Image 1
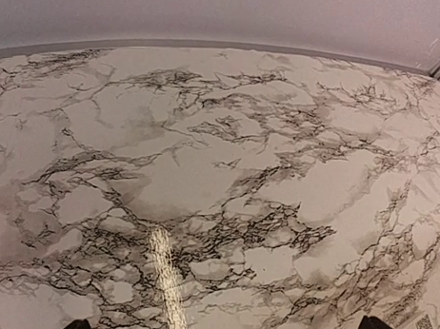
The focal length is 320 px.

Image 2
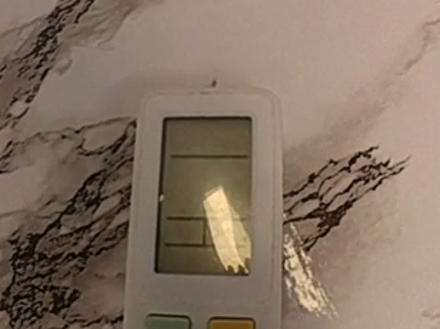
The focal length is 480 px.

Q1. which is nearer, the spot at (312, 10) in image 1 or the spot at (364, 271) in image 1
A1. the spot at (364, 271) in image 1

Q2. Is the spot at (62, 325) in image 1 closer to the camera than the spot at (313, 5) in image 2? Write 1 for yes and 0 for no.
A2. 0

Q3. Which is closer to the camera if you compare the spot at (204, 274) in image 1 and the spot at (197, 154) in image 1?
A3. the spot at (204, 274) in image 1

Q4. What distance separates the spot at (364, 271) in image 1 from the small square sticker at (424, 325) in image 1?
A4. 11.2 centimetres

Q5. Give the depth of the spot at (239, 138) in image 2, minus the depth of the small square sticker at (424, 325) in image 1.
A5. -19.6 centimetres

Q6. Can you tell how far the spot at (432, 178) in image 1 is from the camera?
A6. 48.6 centimetres

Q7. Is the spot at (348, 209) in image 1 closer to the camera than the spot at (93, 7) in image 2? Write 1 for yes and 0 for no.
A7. 0

